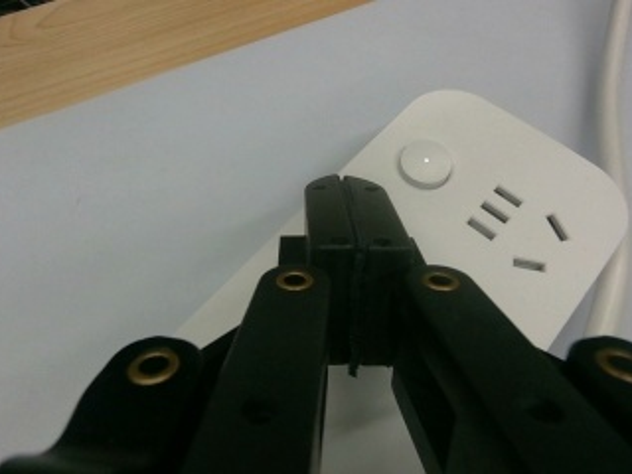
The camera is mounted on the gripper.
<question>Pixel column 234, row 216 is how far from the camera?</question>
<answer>0.151 m.</answer>
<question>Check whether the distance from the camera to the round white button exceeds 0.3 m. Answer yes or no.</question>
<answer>No.</answer>
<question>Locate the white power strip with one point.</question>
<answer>column 486, row 226</answer>
